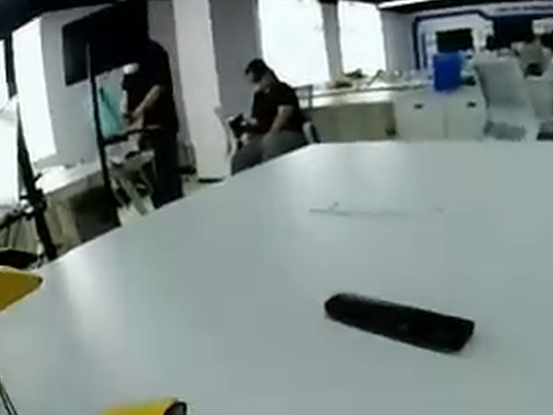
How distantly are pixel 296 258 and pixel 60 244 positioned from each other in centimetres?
284.0

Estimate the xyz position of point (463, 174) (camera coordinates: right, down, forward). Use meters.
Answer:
(0.366, -0.068, 0.759)

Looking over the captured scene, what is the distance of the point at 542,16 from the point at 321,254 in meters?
5.566

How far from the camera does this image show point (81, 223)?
2624 mm

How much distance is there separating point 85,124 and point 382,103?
2301 millimetres

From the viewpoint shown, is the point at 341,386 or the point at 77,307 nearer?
the point at 341,386

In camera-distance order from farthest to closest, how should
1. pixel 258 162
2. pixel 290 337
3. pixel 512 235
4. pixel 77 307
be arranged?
pixel 258 162
pixel 77 307
pixel 512 235
pixel 290 337

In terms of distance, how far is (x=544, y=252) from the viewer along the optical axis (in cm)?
40.2

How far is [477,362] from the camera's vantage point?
281mm

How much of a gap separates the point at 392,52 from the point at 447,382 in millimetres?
5682

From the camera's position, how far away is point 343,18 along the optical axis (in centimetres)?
540.1

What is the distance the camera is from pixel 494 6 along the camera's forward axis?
452.2 cm

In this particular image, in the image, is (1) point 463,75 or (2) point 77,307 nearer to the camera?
(2) point 77,307

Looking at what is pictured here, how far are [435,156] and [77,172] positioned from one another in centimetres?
233.7

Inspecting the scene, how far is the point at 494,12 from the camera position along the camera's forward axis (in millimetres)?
4538

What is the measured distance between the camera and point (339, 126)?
3.332 meters

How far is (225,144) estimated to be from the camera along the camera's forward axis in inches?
163.87

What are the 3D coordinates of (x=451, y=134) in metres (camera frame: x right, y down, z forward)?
(1.133, -0.489, 2.525)

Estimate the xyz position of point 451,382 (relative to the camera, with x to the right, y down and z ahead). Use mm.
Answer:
(123, 133, 270)

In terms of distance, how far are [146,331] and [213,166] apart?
3933mm

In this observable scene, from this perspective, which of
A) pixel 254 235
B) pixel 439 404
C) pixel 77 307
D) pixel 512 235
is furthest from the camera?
pixel 254 235

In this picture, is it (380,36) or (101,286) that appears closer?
(101,286)

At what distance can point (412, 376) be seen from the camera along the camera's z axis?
0.951 feet
